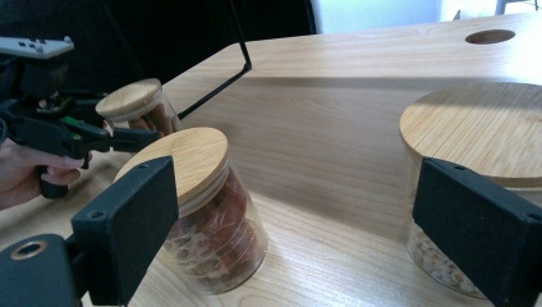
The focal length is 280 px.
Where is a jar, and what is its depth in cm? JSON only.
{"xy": [215, 246], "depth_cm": 15.4}
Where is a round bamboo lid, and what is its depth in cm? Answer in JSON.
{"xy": [471, 124], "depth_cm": 11.4}
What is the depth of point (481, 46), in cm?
33.3
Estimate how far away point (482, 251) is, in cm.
6.8
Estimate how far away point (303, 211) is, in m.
0.209
